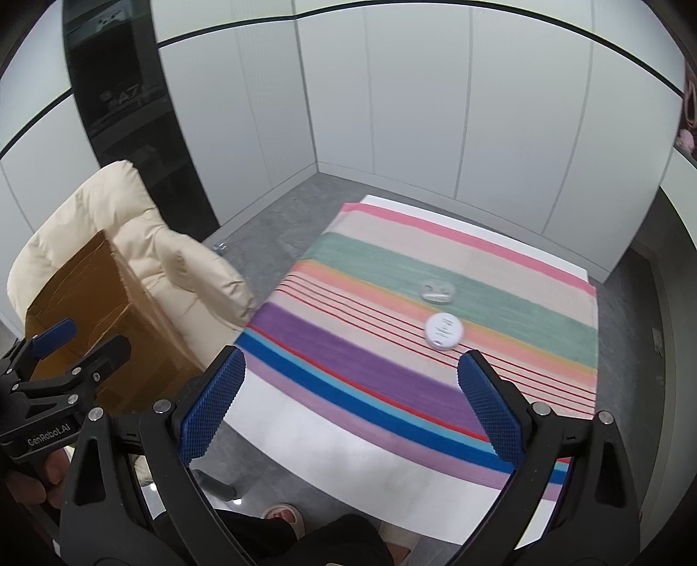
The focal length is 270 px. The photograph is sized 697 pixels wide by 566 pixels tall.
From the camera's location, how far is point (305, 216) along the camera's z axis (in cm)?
135.1

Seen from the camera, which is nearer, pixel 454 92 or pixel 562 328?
pixel 562 328

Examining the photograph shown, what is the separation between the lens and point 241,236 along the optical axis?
1.296 meters

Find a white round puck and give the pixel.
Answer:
(443,330)

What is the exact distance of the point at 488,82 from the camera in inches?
28.46

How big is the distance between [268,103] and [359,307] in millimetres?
1226

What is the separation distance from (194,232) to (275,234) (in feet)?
1.330

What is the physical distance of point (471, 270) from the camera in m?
0.441

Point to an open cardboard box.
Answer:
(96,300)

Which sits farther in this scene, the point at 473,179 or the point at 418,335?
the point at 473,179

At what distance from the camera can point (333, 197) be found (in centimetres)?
144.2

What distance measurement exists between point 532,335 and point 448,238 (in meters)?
0.244

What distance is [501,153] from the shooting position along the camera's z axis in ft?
2.969

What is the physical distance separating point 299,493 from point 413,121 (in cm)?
146.4

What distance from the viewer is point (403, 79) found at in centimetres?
92.4

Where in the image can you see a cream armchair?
(113, 204)

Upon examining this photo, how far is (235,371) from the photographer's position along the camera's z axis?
9.9cm

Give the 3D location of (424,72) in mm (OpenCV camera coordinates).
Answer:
(314, -838, 846)

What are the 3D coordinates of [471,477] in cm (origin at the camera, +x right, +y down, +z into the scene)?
(14.8, 24.5, 22.9)

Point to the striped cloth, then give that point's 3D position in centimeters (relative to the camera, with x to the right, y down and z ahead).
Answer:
(384, 362), at (4.7, 11.9, 34.9)

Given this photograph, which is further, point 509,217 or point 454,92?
point 509,217
